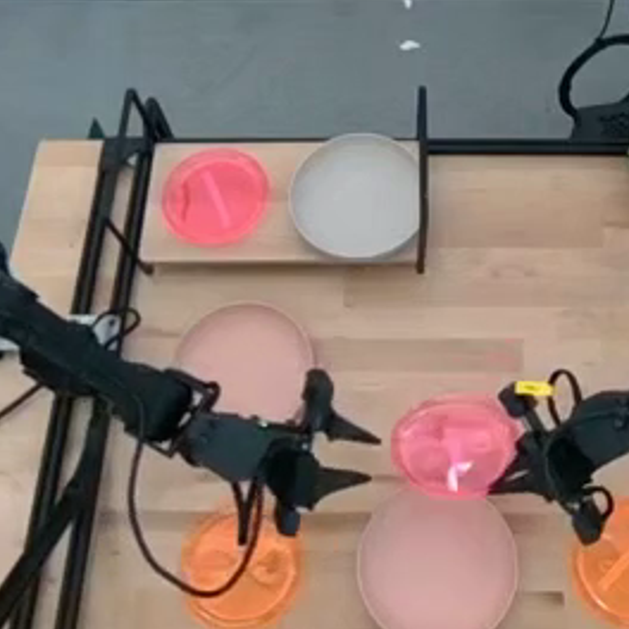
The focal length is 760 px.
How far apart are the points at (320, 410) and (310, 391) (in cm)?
2.3
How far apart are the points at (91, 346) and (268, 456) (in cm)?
21.0
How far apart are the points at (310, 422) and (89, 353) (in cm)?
24.1
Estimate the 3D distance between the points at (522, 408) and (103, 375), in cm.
42.3
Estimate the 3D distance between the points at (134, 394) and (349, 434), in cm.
23.0
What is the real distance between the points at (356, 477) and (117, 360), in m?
0.30
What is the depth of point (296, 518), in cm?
82.3
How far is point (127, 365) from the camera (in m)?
0.75
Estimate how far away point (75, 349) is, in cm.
71.4
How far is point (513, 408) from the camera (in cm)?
80.0
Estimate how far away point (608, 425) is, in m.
0.70
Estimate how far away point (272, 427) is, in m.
0.81
